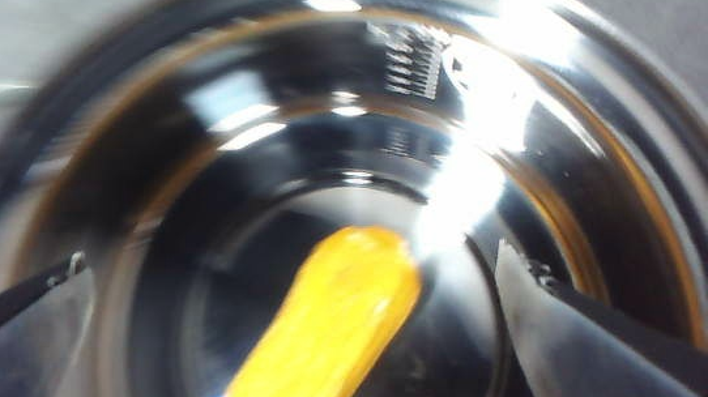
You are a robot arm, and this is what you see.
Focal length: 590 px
- tool tip to the corn seen at (310, 349), in tool frame
- Right by 0.004 m, down by 0.061 m and forward by 0.047 m.
